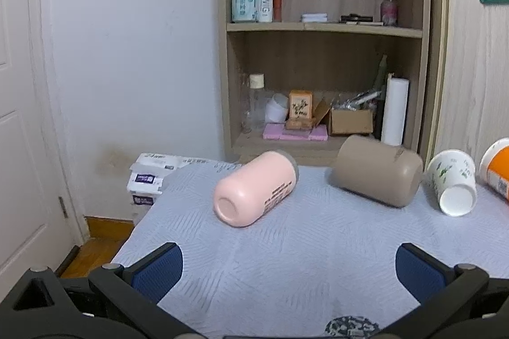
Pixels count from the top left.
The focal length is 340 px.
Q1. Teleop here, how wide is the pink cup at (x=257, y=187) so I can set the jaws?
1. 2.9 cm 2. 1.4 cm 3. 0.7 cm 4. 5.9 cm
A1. 4

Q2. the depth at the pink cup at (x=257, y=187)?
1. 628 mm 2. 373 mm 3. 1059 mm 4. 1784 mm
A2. 2

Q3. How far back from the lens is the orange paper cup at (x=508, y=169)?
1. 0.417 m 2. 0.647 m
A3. 1

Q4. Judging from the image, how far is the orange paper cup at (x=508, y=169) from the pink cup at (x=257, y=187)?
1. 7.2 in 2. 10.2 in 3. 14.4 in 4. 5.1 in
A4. 3

